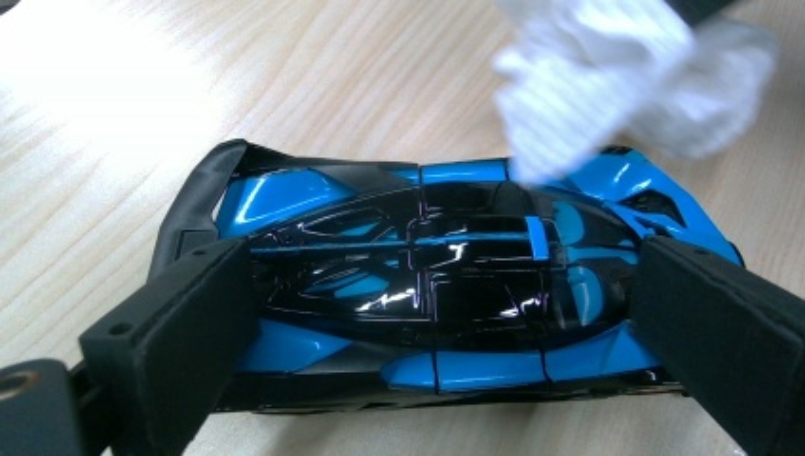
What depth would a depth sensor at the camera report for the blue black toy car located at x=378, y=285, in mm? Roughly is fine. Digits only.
94
